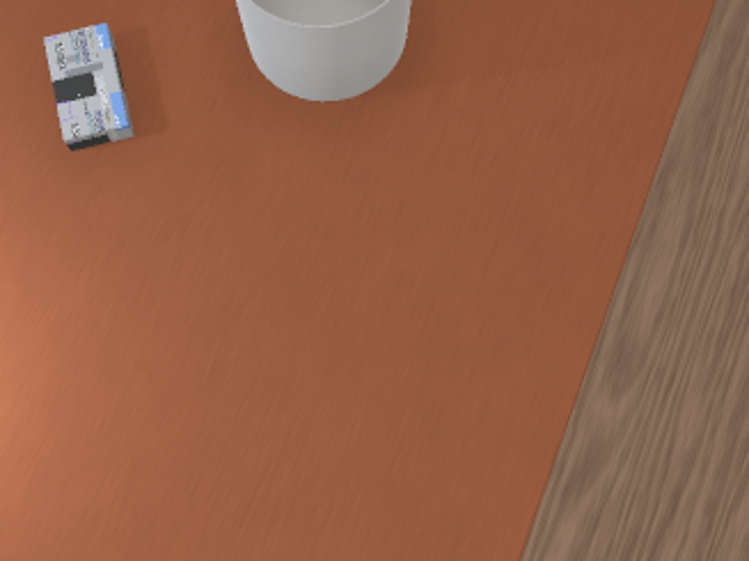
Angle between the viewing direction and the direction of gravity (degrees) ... 16
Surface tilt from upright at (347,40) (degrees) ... 0
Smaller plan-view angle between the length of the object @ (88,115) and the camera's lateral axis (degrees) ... 76
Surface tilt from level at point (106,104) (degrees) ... 0
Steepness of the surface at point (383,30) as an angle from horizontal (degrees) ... 89
